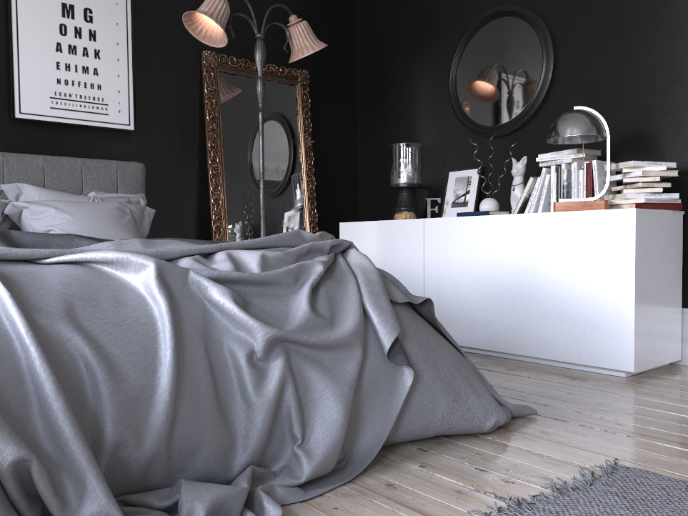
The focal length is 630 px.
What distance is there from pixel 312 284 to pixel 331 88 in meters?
3.86

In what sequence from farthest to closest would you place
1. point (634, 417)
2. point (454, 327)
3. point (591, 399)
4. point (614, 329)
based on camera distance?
1. point (454, 327)
2. point (614, 329)
3. point (591, 399)
4. point (634, 417)

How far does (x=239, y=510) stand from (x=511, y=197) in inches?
121

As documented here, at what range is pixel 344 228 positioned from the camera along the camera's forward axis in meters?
5.01

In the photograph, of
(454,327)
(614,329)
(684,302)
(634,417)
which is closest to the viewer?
(634,417)

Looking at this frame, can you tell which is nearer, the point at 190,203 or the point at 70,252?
the point at 70,252

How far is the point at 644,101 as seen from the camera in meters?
3.81

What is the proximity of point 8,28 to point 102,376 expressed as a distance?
329 centimetres

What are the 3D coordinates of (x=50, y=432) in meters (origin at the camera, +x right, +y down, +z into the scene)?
(-0.68, 0.40, 1.45)

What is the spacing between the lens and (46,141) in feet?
13.7

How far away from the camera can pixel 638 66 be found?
12.6 ft

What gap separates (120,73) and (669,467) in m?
4.05

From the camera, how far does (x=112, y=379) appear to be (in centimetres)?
163

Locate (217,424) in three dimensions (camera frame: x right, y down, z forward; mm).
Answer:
(-357, 470, 1785)

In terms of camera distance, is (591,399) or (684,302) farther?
(684,302)

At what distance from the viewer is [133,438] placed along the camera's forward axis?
161cm

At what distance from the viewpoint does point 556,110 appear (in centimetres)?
427

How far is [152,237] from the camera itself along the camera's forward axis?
15.2 feet

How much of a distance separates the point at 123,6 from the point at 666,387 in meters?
4.15

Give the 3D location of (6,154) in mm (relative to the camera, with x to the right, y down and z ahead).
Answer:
(-2063, -636, 3908)

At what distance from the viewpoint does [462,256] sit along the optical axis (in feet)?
13.4

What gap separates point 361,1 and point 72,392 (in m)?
5.04
